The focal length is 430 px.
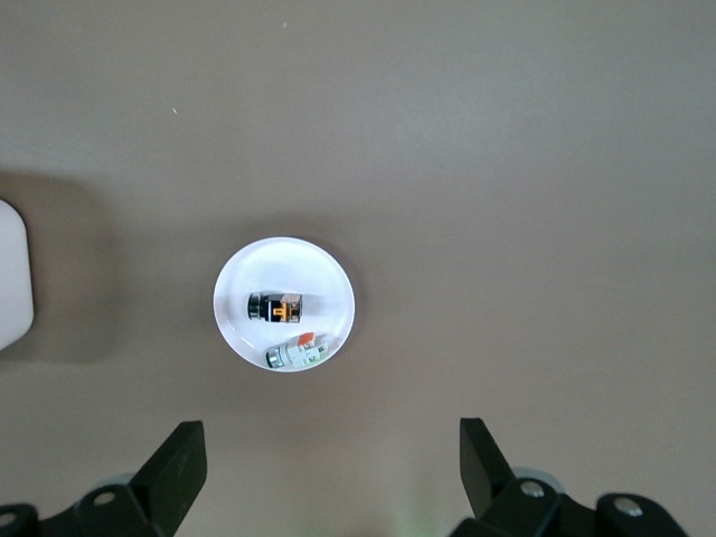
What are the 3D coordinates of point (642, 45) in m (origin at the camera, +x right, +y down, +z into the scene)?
(0.334, -0.266, 0.507)

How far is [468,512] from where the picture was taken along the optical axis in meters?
0.661

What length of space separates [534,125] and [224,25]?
0.390 meters

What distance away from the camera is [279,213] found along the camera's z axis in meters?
0.555

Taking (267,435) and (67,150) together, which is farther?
(267,435)

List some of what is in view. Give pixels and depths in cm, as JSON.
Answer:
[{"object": "orange switch", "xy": [278, 305], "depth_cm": 54.6}]

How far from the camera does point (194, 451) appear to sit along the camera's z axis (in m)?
0.141

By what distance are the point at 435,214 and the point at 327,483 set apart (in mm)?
431

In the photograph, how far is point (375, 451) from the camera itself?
0.636 m

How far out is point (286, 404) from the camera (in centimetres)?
61.9

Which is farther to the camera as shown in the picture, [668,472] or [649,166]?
[668,472]

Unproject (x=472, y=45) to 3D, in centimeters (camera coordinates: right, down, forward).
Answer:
(13.3, -26.6, 50.8)

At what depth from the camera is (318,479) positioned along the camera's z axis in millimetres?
648

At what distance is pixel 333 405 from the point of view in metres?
0.619

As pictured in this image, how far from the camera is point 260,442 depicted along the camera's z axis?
633 mm

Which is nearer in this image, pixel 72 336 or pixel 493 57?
pixel 493 57

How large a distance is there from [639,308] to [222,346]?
1.880ft

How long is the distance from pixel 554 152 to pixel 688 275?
0.828ft
